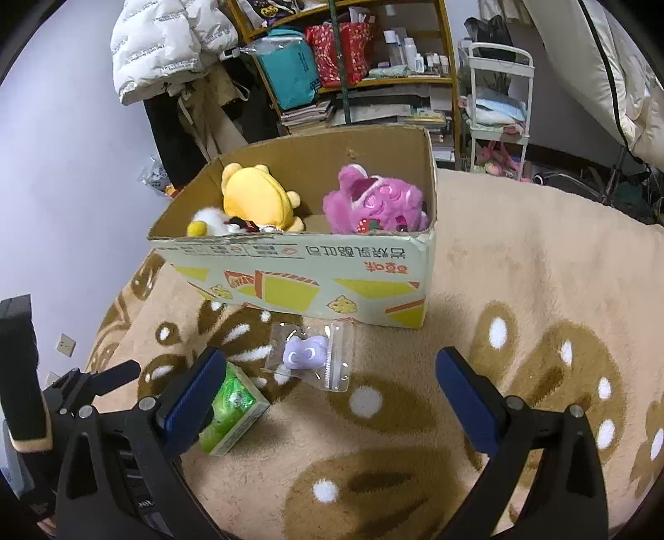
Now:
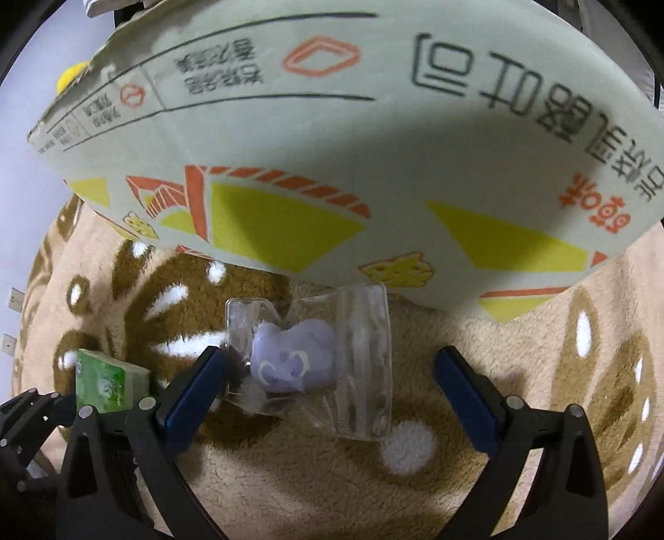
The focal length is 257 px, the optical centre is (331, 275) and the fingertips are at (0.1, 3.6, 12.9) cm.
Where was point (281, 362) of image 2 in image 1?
[301, 352]
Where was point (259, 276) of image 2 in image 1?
[287, 316]
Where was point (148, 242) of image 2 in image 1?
[223, 301]
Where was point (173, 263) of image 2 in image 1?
[240, 312]
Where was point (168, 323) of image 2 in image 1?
[238, 344]
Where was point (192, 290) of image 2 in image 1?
[252, 326]
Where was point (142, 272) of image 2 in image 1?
[219, 318]
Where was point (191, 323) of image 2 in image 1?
[251, 343]
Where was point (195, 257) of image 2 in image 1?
[253, 308]
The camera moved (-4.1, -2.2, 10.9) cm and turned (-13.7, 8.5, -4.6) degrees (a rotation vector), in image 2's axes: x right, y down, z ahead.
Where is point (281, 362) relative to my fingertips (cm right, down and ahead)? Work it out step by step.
In image 1: (301, 352)
Lens distortion: small
Corrected for the turn = (301, 352) rotated by (13.7, -8.5, 4.6) degrees = (260, 286)
Parallax in y = 286 - 362 = -76 px
Pixels from centre = 286 - 275 = 11 px
Depth = (focal length * move down - pixels from centre * move ahead) / parallax = (257 * (-2.2) - 11 * 10.9) / (-76) = (-565.4 - 119.9) / (-76) = -685.3 / (-76) = 9.0 cm
Right of the camera: about -1.8 cm
Down from the camera: about 3.2 cm
From the fingertips = (right, down, depth) - fingertips = (-1.8, 3.2, 9.0) - (0.1, 3.6, 12.9) = (-1.9, -0.4, -3.9) cm
Between the fingers? maybe
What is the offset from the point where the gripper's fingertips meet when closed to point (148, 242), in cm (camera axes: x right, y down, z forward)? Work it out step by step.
In image 1: (223, 301)
Lens distortion: too large to triangulate
Depth by eye: about 12.1 cm
Right of the camera: about -10.6 cm
Down from the camera: about -2.0 cm
From the fingertips = (right, down, depth) - fingertips = (-10.6, -2.0, 12.1) - (0.1, 3.6, 12.9) = (-10.7, -5.6, -0.8) cm
Between the fingers? no
